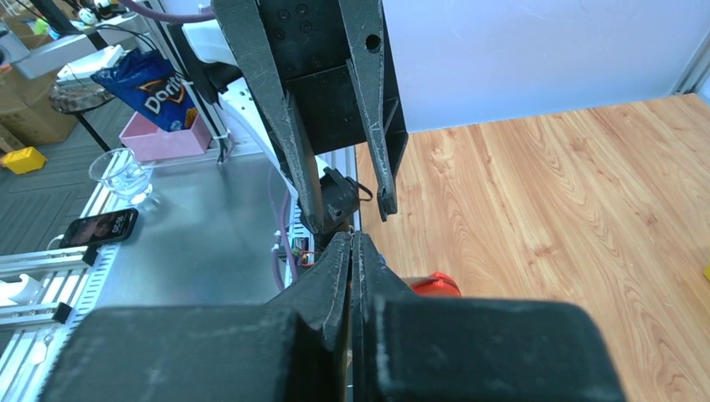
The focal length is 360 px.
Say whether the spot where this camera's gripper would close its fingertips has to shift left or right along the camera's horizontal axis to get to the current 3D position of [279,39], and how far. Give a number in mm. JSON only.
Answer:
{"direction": "left", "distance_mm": 32}

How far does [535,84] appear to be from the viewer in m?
0.75

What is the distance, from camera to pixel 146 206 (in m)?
0.75

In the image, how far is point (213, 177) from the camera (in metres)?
0.78

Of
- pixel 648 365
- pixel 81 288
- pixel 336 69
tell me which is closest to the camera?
pixel 336 69

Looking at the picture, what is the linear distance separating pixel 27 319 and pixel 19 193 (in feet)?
7.22

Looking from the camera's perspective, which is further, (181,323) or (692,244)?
(692,244)

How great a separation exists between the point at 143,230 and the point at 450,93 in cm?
68.8

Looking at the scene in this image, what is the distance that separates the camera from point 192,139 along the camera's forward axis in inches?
31.44

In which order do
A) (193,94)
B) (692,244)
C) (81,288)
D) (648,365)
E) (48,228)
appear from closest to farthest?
(648,365)
(692,244)
(81,288)
(193,94)
(48,228)

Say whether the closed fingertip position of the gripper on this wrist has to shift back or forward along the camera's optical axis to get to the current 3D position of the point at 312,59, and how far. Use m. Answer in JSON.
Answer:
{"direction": "forward", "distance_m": 0.046}

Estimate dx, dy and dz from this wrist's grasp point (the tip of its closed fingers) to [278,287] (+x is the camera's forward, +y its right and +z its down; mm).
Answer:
(434, -112, 126)

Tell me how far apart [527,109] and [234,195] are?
2.190 ft

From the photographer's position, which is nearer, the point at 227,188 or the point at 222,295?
the point at 222,295

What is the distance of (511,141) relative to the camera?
28.30 inches

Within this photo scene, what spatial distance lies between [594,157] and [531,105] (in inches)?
7.60

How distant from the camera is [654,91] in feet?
2.56

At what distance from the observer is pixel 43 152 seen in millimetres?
2435

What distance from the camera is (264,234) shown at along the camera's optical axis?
0.66 m

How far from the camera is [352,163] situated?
0.74 metres

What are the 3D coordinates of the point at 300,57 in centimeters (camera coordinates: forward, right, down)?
(19.4, -2.8, -7.7)

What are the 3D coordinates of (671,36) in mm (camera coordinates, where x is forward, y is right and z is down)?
(688, 619, -313)

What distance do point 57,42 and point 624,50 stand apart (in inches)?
40.54

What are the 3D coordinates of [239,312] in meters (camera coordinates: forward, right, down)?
(0.034, -0.011, 0.011)

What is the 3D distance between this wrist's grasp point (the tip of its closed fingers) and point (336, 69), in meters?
0.10

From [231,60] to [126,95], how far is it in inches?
14.56

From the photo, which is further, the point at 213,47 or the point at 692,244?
the point at 692,244
